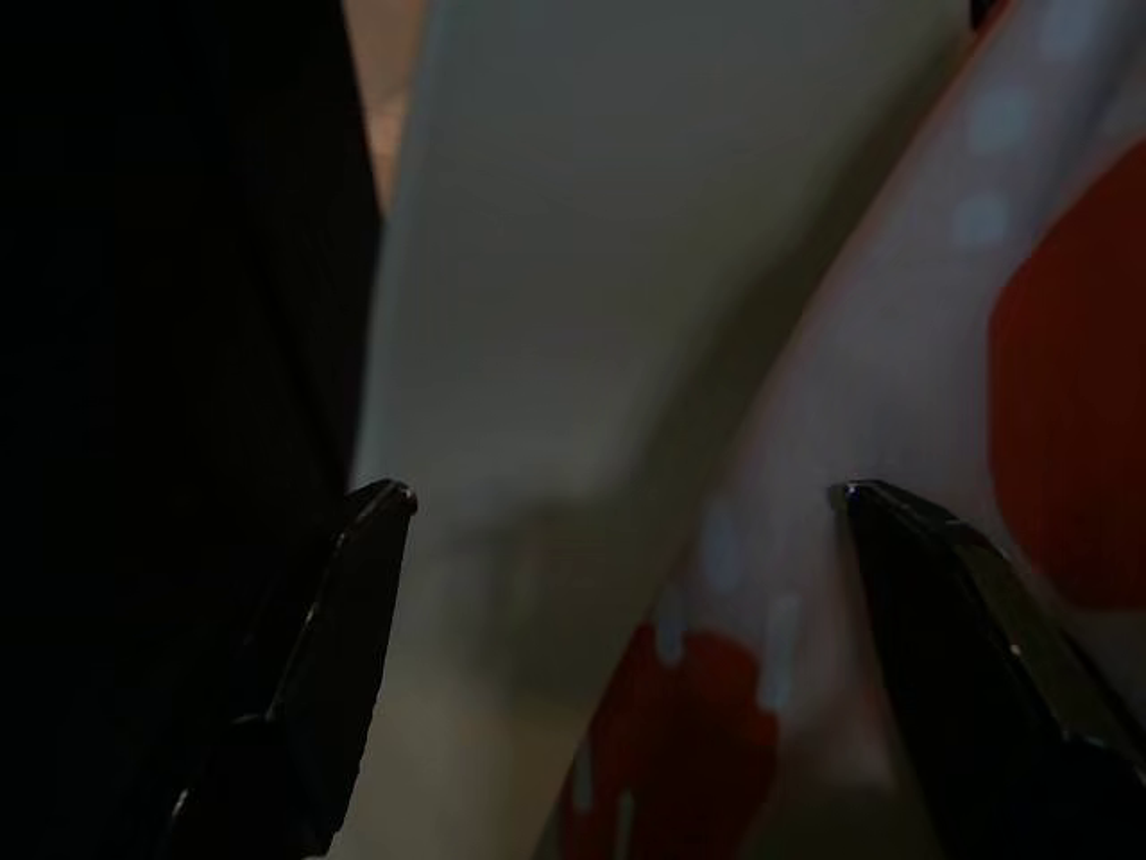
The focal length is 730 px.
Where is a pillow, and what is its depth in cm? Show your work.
Location: (1005, 361)
Opposite edges: (1067, 210), (1067, 599)
Size in pixels = 599 - 210 = 389 px
Real size ≈ 5.9 cm
Distance = focal length × real size / size in pixels = 730 × 5.9 / 389 = 11.1 cm
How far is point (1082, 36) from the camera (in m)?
0.109
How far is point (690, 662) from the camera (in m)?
0.111
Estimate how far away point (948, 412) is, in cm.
11.5
